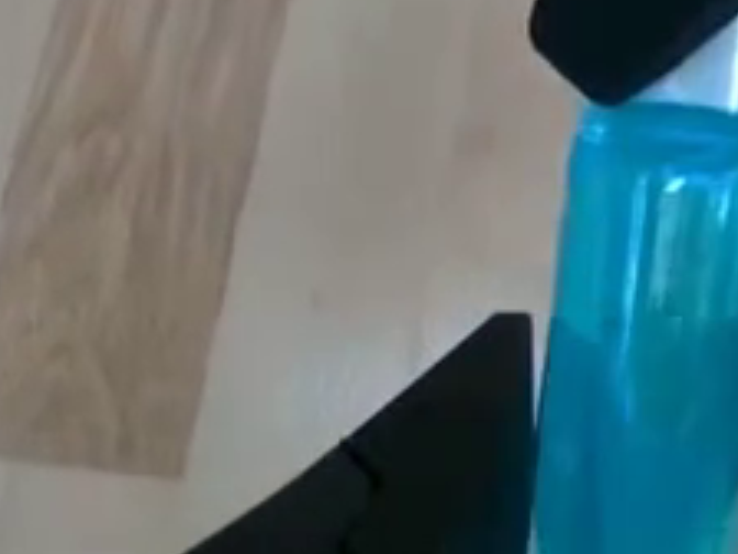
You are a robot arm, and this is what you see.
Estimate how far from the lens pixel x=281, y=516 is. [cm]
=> 6.8 centimetres
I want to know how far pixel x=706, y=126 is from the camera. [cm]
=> 9.4 centimetres
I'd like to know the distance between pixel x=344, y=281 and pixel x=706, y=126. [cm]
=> 15.1 centimetres
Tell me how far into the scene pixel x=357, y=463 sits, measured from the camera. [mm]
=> 75 millimetres
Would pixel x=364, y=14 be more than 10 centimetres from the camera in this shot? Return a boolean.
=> True
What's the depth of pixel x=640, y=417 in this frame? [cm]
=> 9.5 centimetres
